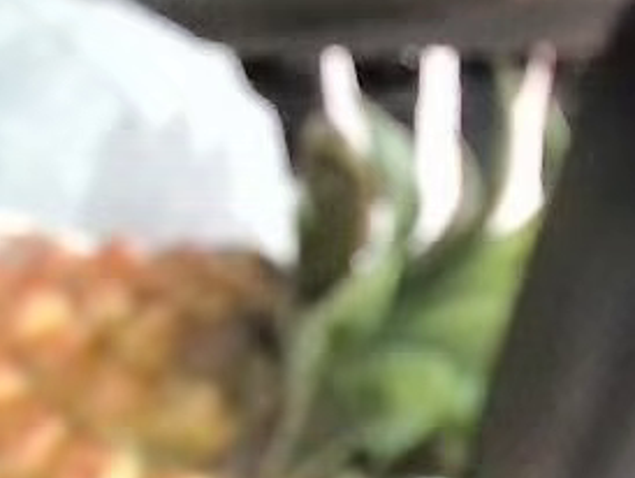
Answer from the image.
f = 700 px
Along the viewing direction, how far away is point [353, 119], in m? 0.111 metres.
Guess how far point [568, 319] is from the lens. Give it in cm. 5.3 centimetres.
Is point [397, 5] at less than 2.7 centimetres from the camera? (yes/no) No.
